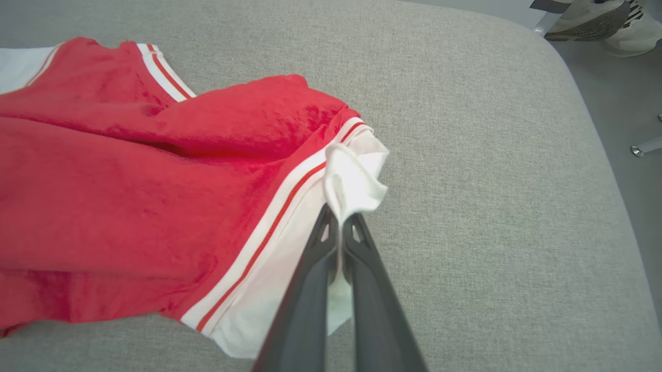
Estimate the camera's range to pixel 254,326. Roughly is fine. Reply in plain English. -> 114 mm or so.
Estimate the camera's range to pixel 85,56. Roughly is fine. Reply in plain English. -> 192 mm or so.
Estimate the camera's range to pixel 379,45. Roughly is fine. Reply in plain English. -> 243 mm or so.
